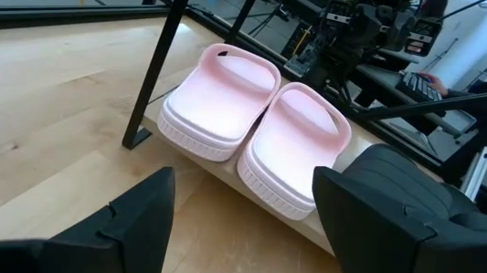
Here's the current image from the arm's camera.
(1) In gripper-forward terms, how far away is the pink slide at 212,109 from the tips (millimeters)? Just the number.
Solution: 160
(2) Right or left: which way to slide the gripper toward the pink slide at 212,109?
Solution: left
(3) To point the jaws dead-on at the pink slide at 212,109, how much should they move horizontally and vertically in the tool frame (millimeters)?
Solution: left by 16; down by 22
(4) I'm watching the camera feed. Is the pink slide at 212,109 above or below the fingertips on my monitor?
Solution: above
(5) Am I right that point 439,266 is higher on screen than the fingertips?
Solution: no
